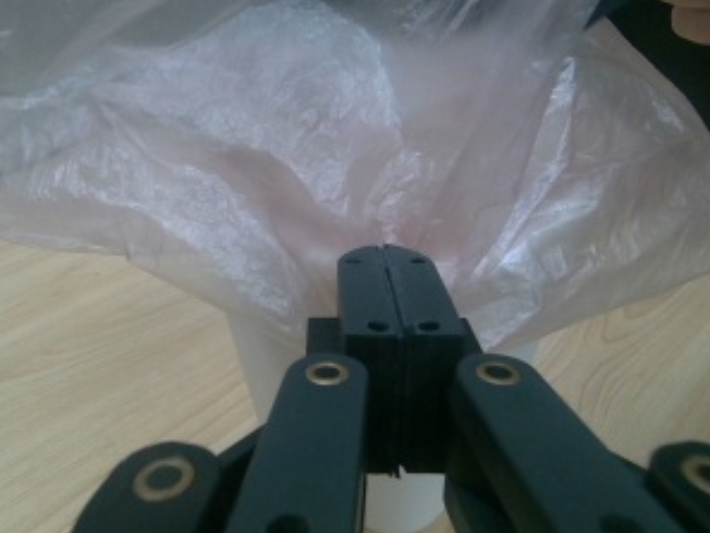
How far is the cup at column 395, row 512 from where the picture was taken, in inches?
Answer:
8.4 inches.
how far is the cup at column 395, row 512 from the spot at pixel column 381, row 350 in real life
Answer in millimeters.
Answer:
159 millimeters.
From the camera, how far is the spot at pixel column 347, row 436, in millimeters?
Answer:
60 millimeters.
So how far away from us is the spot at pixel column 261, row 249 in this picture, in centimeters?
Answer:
12.2 centimeters.
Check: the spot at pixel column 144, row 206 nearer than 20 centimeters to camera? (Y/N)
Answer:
Y.
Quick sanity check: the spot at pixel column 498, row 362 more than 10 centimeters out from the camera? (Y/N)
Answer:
N.
